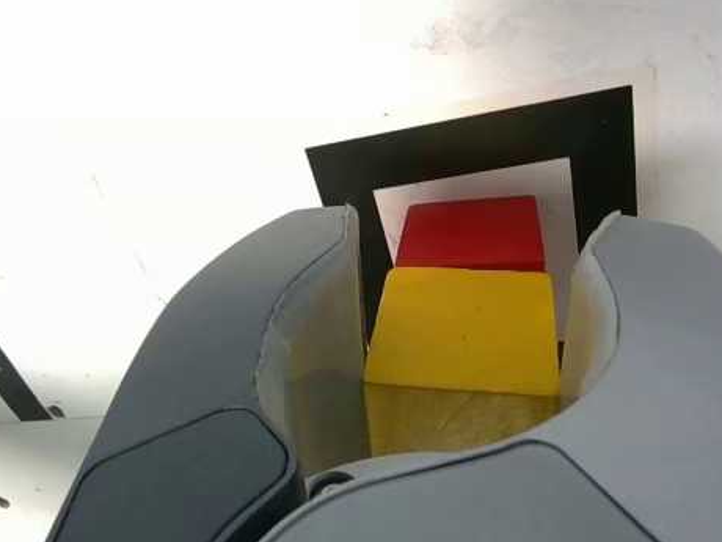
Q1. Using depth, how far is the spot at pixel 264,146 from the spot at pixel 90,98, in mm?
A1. It comes to 60 millimetres.

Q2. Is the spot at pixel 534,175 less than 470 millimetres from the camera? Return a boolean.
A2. true

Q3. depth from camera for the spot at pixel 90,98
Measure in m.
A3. About 0.199 metres from the camera.

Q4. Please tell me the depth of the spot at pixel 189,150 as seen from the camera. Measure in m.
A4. Looks like 0.203 metres.

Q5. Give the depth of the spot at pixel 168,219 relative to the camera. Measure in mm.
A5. About 220 millimetres.

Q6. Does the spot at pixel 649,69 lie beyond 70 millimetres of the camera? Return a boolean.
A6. true

